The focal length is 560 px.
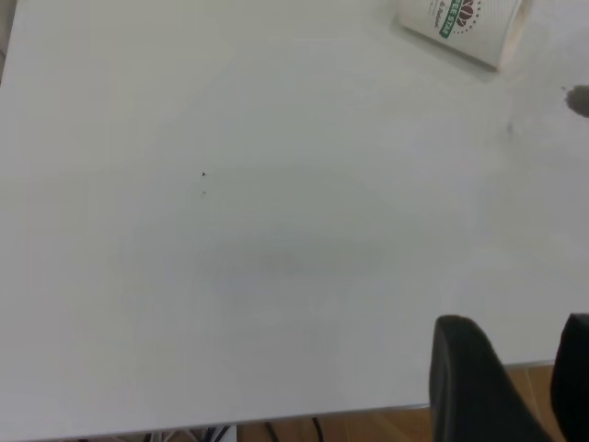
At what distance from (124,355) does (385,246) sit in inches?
9.68

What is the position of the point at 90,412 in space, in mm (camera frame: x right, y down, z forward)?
(-170, 150, 462)

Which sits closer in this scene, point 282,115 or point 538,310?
point 538,310

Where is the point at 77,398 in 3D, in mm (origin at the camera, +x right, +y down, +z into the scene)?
(-183, 140, 467)

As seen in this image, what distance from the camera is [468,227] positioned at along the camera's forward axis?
1.700ft

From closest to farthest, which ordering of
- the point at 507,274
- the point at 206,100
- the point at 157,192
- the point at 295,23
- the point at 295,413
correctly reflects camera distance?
the point at 295,413, the point at 507,274, the point at 157,192, the point at 206,100, the point at 295,23

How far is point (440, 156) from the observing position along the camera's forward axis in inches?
21.72

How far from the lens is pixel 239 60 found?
24.08 inches

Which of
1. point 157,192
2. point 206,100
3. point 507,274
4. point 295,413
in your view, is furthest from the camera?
point 206,100

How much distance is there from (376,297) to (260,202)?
0.468ft

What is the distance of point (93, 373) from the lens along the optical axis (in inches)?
18.70

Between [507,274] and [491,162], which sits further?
[491,162]

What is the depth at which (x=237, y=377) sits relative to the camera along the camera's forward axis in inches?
18.47

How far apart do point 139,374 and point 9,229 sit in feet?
0.64

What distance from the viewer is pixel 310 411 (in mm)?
456

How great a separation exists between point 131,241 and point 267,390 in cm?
18.8

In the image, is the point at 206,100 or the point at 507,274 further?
the point at 206,100

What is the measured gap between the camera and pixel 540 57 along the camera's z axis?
23.53 inches

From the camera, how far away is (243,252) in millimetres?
516

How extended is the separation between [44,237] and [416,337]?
0.35 metres

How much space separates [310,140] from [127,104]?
19.7 cm

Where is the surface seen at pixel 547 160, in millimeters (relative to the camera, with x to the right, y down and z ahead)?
(236, -64, 545)

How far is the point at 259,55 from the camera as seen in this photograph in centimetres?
61.3
